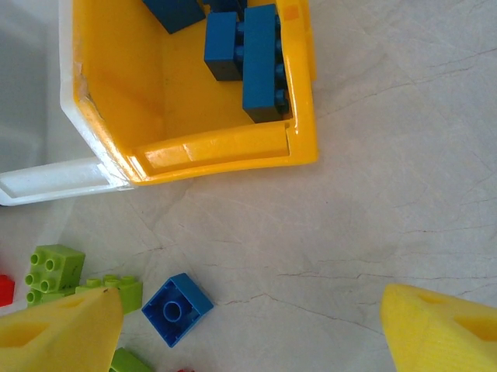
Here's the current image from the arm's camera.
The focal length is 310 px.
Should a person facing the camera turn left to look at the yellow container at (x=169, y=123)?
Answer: No.
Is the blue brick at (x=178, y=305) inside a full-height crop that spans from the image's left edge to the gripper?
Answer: Yes.
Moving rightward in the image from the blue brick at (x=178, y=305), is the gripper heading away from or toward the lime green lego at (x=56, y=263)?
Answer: Away from.
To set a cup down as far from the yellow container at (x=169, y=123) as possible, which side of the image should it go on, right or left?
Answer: Right.
